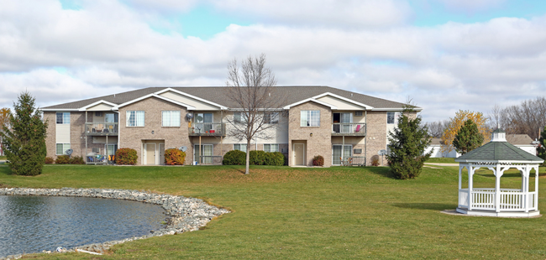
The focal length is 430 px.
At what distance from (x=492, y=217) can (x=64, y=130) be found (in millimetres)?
39867

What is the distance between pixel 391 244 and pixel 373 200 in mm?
10682

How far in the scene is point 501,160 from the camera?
52.7ft

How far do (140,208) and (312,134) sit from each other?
20.8 metres

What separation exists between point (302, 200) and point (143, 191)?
430 inches

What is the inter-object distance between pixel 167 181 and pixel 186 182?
1.38m

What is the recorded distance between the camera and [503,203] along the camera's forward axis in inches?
661

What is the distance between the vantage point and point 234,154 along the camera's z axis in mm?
38531

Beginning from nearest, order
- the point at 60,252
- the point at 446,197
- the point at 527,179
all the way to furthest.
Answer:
1. the point at 60,252
2. the point at 527,179
3. the point at 446,197

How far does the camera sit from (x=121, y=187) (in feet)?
92.7

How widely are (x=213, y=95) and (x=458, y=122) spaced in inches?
1442

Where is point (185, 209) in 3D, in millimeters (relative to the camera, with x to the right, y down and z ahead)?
(-4088, 3697, 19812)

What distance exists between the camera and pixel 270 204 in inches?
784

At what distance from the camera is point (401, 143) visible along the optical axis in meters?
33.0

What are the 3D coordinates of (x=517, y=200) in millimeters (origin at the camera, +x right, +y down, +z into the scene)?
(10387, 2975, 18047)

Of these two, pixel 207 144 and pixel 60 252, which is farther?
pixel 207 144

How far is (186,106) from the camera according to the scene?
3988 cm

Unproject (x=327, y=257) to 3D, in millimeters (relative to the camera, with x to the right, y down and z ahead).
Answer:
(1255, 2947, 9852)

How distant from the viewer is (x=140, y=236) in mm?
13992

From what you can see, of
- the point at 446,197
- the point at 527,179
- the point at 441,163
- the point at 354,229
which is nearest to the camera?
the point at 354,229

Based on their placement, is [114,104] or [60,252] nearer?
[60,252]

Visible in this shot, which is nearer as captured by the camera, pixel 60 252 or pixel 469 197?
pixel 60 252

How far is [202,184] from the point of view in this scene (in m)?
30.5
